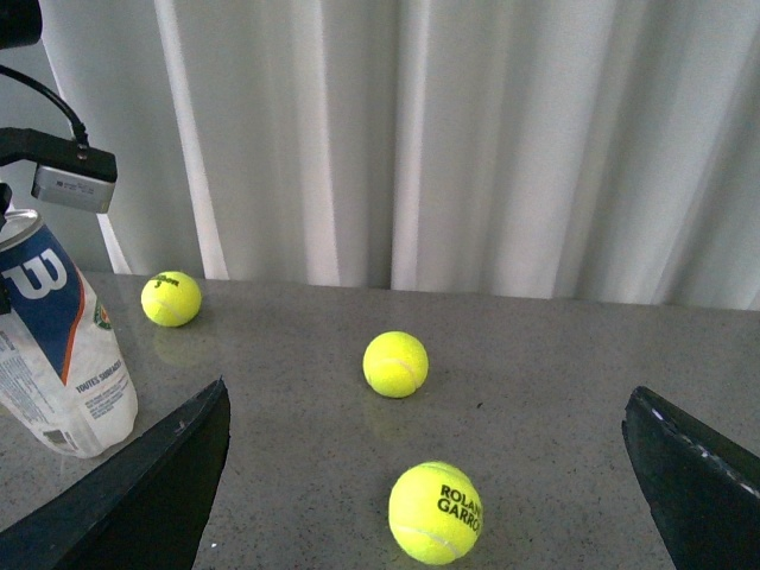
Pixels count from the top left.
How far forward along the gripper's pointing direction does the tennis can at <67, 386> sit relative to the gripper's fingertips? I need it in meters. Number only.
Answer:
0.20
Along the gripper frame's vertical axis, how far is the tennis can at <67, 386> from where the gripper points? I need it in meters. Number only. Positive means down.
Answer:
0.18
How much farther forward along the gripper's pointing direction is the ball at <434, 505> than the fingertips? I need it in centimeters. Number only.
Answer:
13
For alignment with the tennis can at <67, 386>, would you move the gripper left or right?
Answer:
left
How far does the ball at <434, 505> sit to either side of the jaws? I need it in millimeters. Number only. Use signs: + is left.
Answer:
-28
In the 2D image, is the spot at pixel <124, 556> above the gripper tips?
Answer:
no
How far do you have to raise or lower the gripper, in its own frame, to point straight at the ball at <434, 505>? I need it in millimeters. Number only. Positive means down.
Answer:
215
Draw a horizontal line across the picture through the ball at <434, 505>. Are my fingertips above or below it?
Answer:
above
